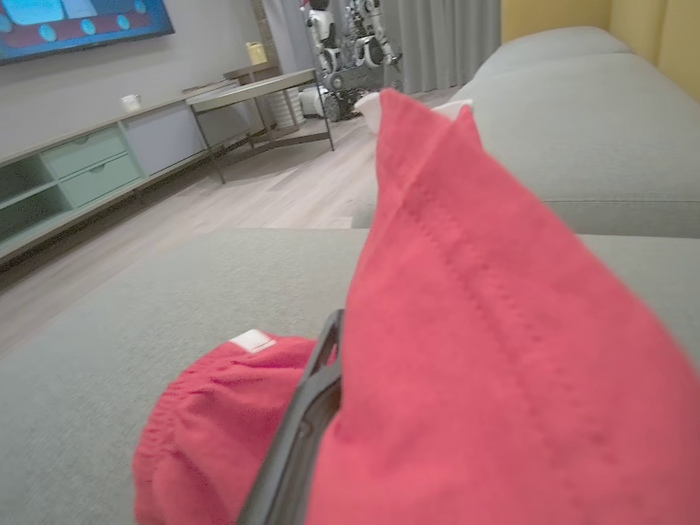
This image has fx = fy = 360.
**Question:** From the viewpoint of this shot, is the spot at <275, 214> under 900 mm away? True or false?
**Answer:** false

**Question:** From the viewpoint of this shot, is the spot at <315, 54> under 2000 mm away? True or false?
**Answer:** false

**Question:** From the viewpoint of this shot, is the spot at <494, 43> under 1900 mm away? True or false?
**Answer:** false

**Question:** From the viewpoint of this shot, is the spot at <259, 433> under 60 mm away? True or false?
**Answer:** false

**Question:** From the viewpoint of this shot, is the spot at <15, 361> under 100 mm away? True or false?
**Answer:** false

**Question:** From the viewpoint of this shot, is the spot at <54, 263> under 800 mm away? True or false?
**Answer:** false

